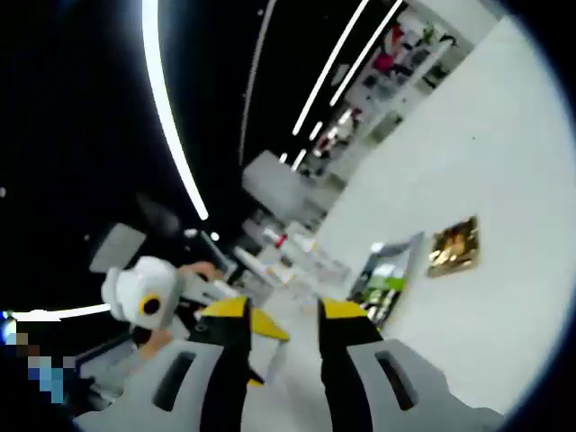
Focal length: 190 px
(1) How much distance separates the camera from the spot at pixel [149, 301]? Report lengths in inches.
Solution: 5.4 inches.
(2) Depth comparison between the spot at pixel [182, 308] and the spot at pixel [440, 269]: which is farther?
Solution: The spot at pixel [182, 308].
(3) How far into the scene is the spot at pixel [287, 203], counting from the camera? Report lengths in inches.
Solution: 171.9 inches.
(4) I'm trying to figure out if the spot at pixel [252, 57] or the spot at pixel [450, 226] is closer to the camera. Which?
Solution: The spot at pixel [450, 226].
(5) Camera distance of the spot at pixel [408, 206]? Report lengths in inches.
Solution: 11.0 inches.
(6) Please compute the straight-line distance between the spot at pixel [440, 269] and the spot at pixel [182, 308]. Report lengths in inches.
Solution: 11.3 inches.
